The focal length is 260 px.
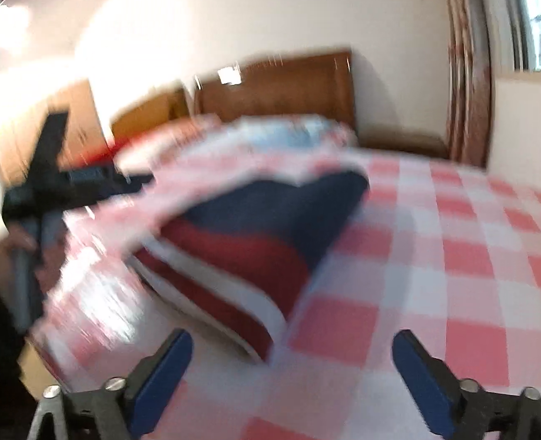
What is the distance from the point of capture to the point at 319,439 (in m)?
0.10

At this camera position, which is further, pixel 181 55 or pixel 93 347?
pixel 181 55

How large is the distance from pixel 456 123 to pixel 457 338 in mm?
1386

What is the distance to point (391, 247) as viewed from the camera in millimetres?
230

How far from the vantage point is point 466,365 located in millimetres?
113

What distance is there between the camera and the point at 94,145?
3188 millimetres

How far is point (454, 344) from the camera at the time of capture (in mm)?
129

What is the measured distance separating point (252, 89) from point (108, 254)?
181.1 centimetres

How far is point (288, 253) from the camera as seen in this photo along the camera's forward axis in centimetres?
18.7

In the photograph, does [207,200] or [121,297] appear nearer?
[121,297]

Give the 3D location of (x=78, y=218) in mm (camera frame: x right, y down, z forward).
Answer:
(-534, -28, 569)

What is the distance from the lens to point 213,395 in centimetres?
13.8

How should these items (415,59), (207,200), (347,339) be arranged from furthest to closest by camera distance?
(415,59) > (207,200) > (347,339)

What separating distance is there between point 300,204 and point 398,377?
6.54 inches

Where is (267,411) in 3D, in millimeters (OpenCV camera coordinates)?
(-4, 114, 123)

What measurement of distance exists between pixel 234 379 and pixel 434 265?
0.635ft

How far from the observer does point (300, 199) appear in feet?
0.81

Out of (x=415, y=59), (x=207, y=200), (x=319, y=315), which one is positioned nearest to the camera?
(x=319, y=315)

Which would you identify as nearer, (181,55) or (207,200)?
(207,200)

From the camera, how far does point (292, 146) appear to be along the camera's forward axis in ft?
4.00

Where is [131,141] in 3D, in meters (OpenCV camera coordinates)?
(-1.429, -0.853, 2.296)

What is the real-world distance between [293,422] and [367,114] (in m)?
1.80

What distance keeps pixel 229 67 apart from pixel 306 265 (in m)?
2.13
